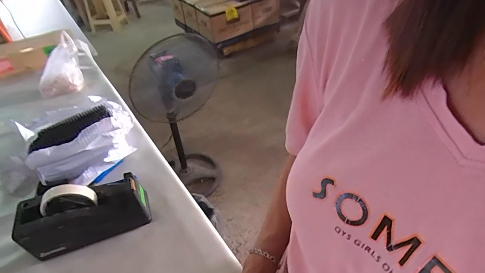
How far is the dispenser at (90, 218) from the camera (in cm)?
54.1
